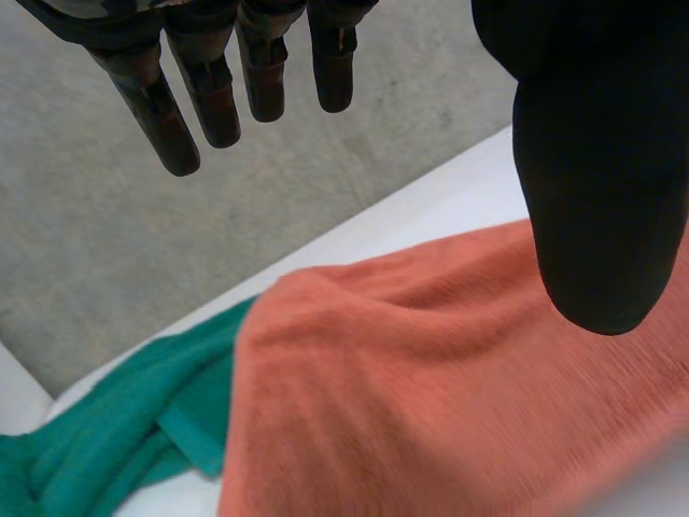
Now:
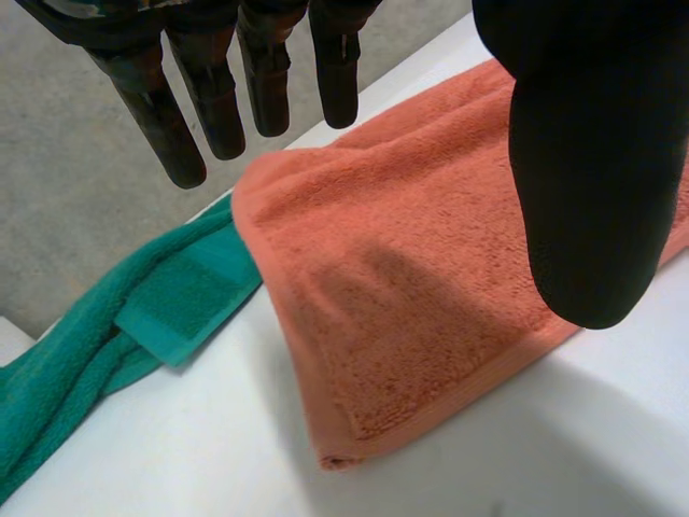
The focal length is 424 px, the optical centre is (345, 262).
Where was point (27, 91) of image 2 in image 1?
[96, 177]
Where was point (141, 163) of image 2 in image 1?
[181, 245]
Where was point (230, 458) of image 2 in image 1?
out of view
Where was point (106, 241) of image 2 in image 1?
[136, 312]
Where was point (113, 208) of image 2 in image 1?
[149, 283]
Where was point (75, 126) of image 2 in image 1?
[130, 209]
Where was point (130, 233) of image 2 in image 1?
[160, 306]
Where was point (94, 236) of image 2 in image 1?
[127, 306]
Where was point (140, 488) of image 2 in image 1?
out of view
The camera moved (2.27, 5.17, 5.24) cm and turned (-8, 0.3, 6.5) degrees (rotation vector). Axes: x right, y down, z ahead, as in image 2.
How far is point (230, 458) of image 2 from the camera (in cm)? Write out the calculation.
In image 1: out of view, so can't triangulate
Estimated depth ~ 17.8 cm
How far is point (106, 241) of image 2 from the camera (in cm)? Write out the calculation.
In image 1: (136, 312)
Lens distortion: small
Without the rotation = (136, 312) rotated by (8, -0.3, -6.5) degrees = (139, 276)
Shift in y = 276 - 241 = 35 px
Pixels from centre = 276 - 262 = 14 px
Depth = (focal length * move down - pixels from centre * move ahead) / shift = (424 * 5.17 - 14 * 5.24) / 35 = (2192.08 - 73.36) / 35 = 2118.72 / 35 = 60.5 cm
